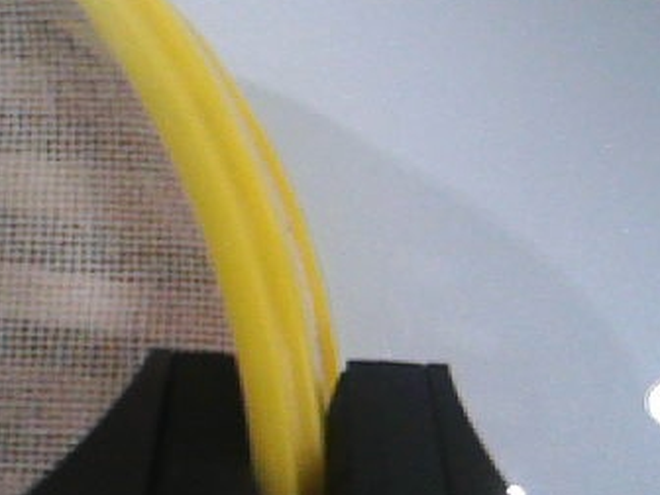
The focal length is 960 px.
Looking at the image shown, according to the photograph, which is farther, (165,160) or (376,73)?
(376,73)

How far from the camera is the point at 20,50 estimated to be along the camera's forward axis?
0.15 metres

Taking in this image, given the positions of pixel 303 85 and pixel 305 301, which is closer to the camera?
pixel 305 301

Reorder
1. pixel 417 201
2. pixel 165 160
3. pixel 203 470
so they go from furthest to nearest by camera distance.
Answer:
1. pixel 417 201
2. pixel 165 160
3. pixel 203 470

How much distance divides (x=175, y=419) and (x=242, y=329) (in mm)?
12

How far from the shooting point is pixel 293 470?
93 millimetres

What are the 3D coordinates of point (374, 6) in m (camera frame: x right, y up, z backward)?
(0.012, 0.063, -0.251)

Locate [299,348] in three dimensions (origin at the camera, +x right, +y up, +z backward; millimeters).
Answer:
(-3, -10, -98)

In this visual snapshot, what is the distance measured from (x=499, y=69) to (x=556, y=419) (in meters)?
0.09

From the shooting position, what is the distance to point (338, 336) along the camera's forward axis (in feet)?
0.80

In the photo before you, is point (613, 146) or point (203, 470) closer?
point (203, 470)

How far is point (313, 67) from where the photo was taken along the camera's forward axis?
25.0cm

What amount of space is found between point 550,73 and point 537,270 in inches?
2.00

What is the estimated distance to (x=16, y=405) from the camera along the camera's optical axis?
15.1cm

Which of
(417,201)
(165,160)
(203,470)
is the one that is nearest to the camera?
(203,470)

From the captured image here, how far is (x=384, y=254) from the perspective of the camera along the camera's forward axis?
0.25m

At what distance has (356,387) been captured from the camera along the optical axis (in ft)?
0.35

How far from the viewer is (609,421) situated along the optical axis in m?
0.24

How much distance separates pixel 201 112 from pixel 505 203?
0.16 metres

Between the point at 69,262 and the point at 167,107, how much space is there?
0.06 metres

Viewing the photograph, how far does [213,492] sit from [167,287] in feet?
0.21

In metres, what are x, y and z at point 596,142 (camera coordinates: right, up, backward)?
(0.068, 0.027, -0.247)

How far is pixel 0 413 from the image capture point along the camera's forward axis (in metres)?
0.15
